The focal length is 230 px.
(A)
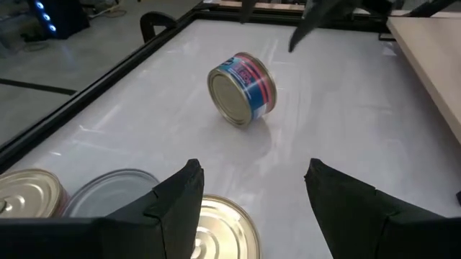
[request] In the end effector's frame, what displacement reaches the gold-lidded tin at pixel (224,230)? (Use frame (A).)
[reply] 1.6 cm to the left, 7.0 cm down, 3.9 cm forward
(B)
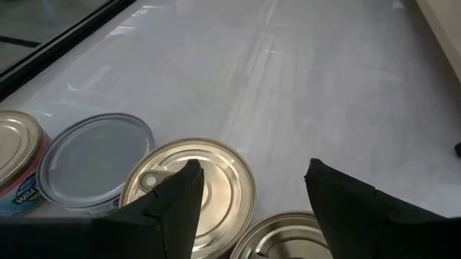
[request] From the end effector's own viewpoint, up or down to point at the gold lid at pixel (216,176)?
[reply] Down
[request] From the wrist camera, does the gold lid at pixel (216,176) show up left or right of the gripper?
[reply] Left
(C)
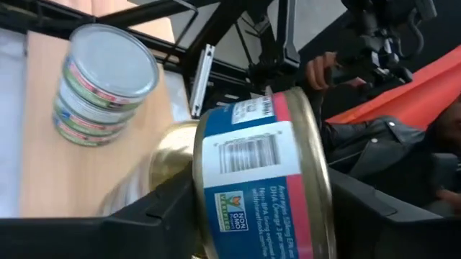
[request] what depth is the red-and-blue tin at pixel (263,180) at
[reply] 7.3 cm
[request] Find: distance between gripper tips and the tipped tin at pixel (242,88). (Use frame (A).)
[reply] 15.6 cm
